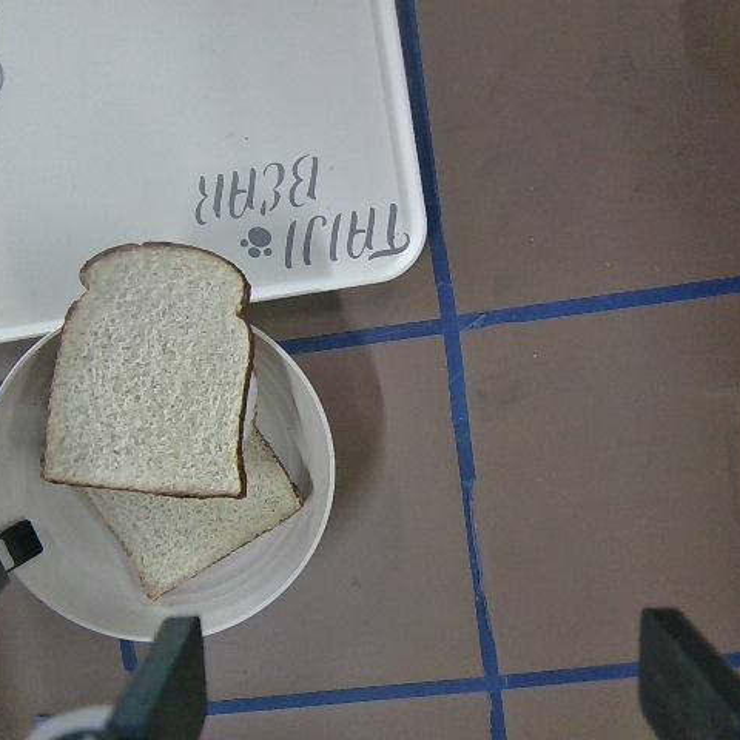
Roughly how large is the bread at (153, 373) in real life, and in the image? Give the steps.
True size ~ 13.2 cm
Edges: (142, 491), (166, 244)
Size in pixels = sqrt((166 - 142)**2 + (491 - 244)**2) = 248 px
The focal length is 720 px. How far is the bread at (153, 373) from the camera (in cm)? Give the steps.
Depth = focal length * true size / size in pixels = 720 * 13.2 / 248 = 38.3 cm
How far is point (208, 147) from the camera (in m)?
0.457
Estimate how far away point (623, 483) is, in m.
0.456
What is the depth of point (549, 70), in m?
0.437
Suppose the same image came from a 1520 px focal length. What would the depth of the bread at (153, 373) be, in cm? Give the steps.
Depth = focal length * true size / size in pixels = 1520 * 13.2 / 248 = 80.9 cm
